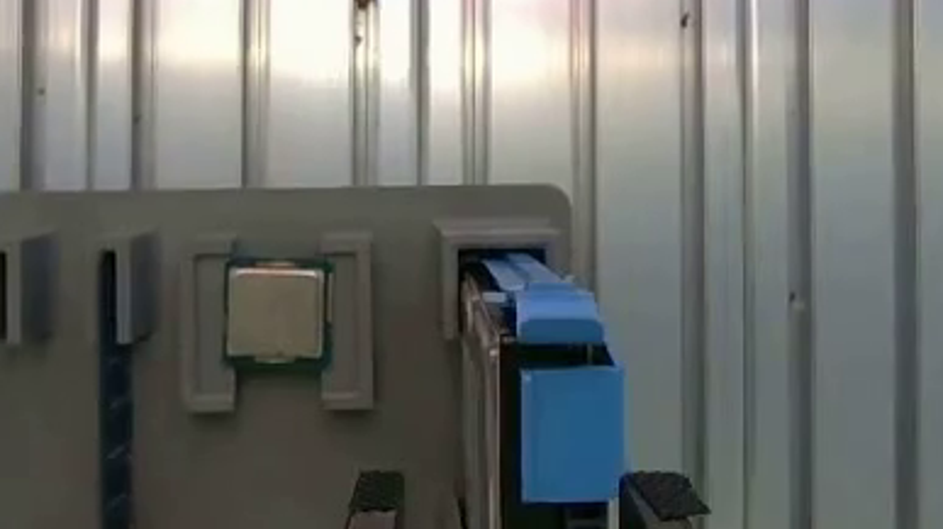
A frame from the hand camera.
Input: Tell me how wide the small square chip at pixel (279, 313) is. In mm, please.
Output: 33
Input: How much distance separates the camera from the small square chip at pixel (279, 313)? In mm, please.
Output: 325
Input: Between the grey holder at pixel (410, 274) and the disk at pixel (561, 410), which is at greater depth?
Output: grey holder
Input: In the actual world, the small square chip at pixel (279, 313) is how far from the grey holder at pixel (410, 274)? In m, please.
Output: 0.047
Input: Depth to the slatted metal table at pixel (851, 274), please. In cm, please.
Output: 35.4
